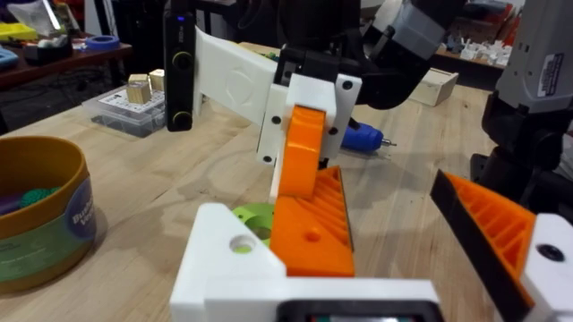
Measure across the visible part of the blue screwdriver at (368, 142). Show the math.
Real size ≈ 4.1 cm
Edges: (366, 152), (372, 127)
Size in pixels = √((372 − 366)² + (152 − 127)²) = 26 px
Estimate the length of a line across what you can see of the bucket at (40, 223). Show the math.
Real size ≈ 14.4 cm
Edges: (48, 137), (48, 282)
Size in pixels = 282 − 137 = 145 px
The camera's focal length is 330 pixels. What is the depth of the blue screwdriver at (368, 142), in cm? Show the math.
Distance from the camera = focal length × real size / size in pixels = 330 × 4.1 / 26 = 52.0 cm
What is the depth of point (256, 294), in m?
0.07
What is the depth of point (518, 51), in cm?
34.8
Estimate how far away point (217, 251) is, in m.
0.08
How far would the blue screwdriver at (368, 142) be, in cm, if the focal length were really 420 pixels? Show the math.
Distance from the camera = focal length × real size / size in pixels = 420 × 4.1 / 26 = 66.2 cm
